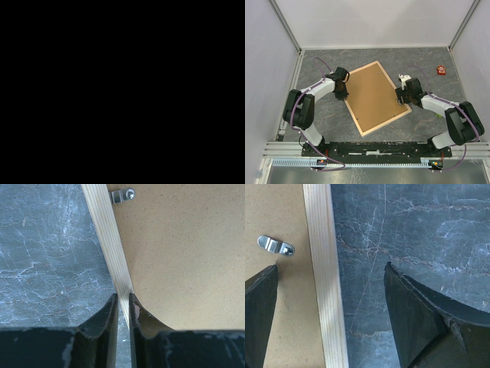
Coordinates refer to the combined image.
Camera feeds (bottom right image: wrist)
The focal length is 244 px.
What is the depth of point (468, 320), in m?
0.066
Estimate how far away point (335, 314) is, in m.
0.153
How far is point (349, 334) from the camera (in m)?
0.174
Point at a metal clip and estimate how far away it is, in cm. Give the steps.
Pixel: (276, 245)
Edges: (257, 239), (293, 253)
Size in the image = sqrt((293 - 257)**2 + (253 - 239)**2) = 39 px
True size ~ 2.4 cm
Distance from the camera = focal length * true size / size in the image = 244 * 2.4 / 39 = 15.0 cm
